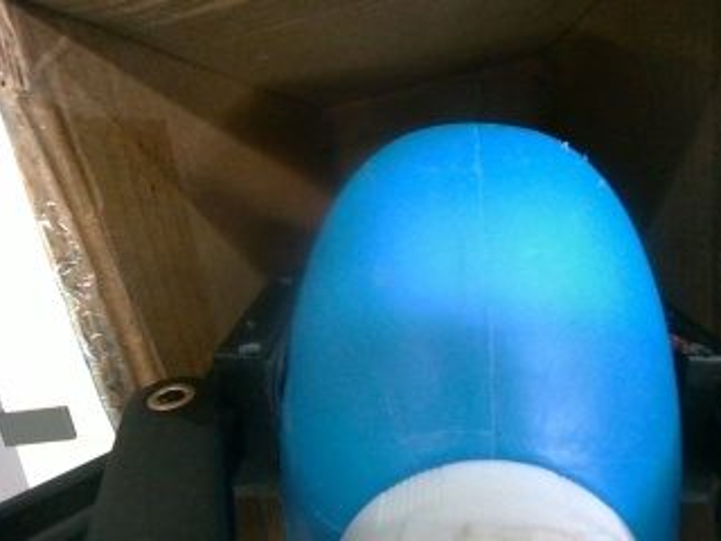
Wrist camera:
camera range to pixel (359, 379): 69 mm
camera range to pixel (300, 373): 75 mm
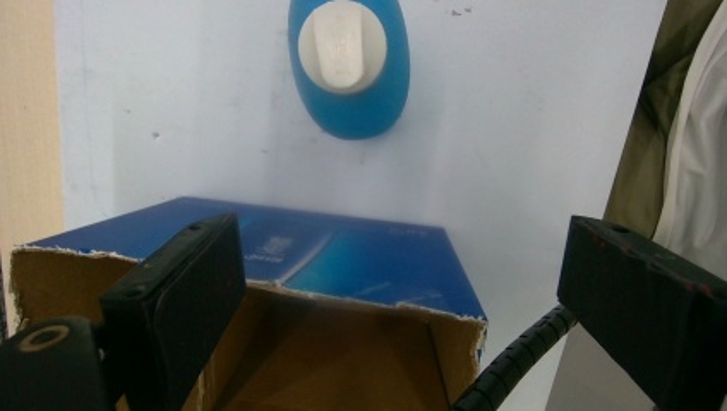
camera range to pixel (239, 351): 266 mm
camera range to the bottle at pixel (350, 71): 130 mm
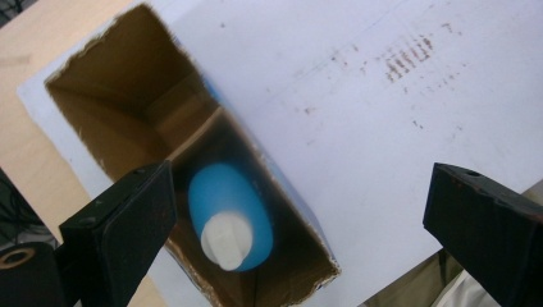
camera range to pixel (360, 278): 375 mm
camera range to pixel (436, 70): 366 mm
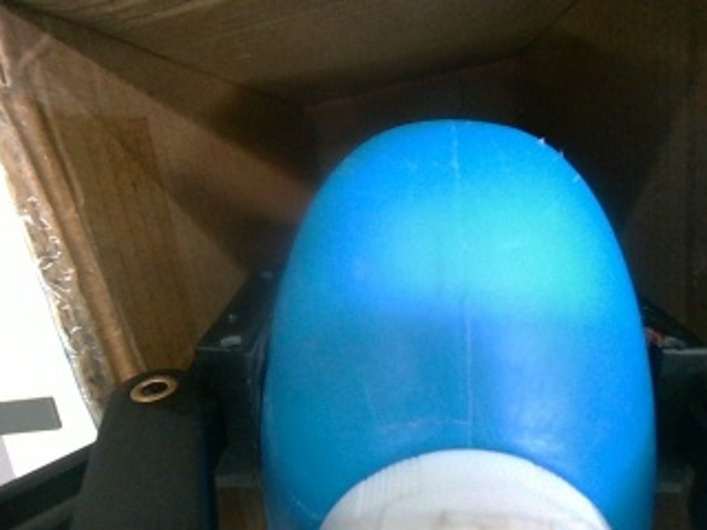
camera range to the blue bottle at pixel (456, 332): 68 mm
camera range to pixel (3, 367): 295 mm
